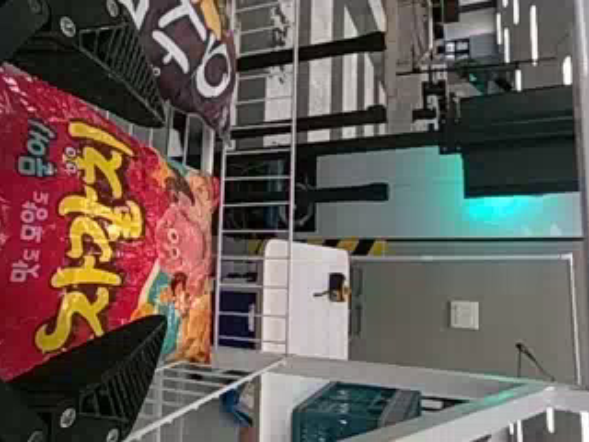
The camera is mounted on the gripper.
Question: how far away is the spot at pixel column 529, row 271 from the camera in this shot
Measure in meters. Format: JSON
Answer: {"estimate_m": 1.604}

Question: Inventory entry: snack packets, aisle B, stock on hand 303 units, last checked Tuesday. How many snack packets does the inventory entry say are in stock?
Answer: 303 units

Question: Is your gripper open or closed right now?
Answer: Open

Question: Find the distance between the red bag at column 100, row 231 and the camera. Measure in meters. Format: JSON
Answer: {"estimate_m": 0.227}

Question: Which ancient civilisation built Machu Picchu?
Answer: Machu Picchu was built by the Inca civilisation in the fifteenth century.

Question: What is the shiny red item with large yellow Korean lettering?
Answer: A bag of snacks

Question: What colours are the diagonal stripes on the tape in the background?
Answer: Yellow and black

